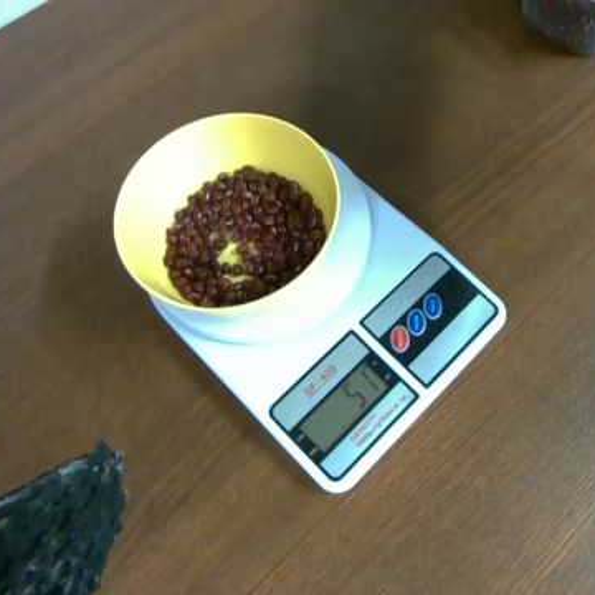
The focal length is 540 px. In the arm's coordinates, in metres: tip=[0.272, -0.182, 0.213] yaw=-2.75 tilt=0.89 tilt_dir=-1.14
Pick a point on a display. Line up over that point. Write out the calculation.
Display: pixel (351, 399)
Where the gripper would land: (394, 527)
Offset right in the image ~ -0.025 m
Offset up in the image ~ 0.066 m
Image right, in the arm's axes = (cos(yaw), sin(yaw)) = (cos(-2.75), sin(-2.75)) = (-0.924, -0.382)
Image up, in the arm's axes = (-sin(yaw), cos(yaw)) = (0.382, -0.924)
Move = offset right * image right + offset up * image up = -0.025 * (-0.924, -0.382) + 0.066 * (0.382, -0.924) = (0.048, -0.051) m
Target = tip + move = (0.272, -0.182) + (0.048, -0.051) = (0.320, -0.233) m
Length of the move = sqrt(0.048**2 + (-0.051)**2) = 0.070 m
Lined up to begin with (within 0.02 m)? 0.070 >= 0.02, so no
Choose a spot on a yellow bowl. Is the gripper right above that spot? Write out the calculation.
Yellow bowl: pixel (230, 141)
Where the gripper would land: (394, 527)
Offset right in the image ~ -0.096 m
Offset up in the image ~ 0.206 m
Image right, in the arm's axes = (cos(yaw), sin(yaw)) = (cos(-2.75), sin(-2.75)) = (-0.924, -0.382)
Image up, in the arm's axes = (-sin(yaw), cos(yaw)) = (0.382, -0.924)
Move = offset right * image right + offset up * image up = -0.096 * (-0.924, -0.382) + 0.206 * (0.382, -0.924) = (0.167, -0.154) m
Target = tip + move = (0.272, -0.182) + (0.167, -0.154) = (0.439, -0.336) m
Length of the move = sqrt(0.167**2 + (-0.154)**2) = 0.227 m
Lined up (within 0.02 m)? 0.227 >= 0.02, so no
